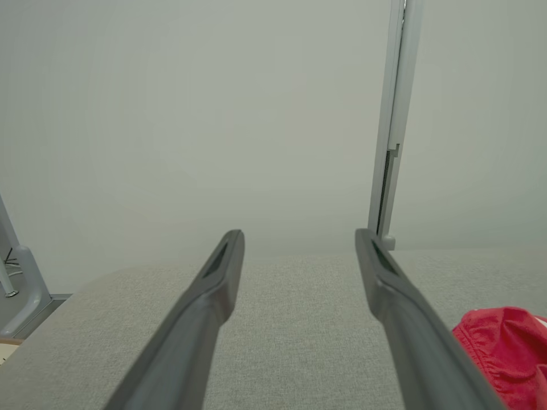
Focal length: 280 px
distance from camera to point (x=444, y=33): 23.6 in
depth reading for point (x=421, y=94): 25.5 in
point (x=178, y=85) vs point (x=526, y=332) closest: Point (x=526, y=332)
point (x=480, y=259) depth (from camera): 16.2 in
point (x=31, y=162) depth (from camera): 29.1 in
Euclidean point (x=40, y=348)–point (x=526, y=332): 19.4 in
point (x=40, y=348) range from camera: 12.7 in
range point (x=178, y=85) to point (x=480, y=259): 27.7 in
